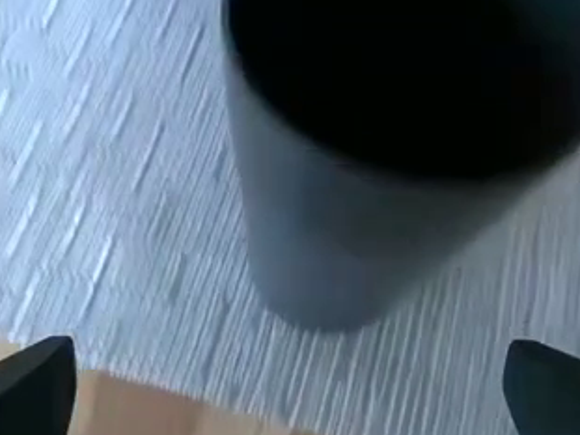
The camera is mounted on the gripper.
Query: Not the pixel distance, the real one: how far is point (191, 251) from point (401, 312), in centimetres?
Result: The distance is about 8.6 centimetres.
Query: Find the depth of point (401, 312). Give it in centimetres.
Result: Estimated at 23.4 centimetres.
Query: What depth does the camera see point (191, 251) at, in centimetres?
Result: Point (191, 251) sits about 23.9 centimetres away.
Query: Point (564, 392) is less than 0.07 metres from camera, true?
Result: no
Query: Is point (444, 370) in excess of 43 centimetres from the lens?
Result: no
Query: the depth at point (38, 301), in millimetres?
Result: Looks like 225 millimetres.
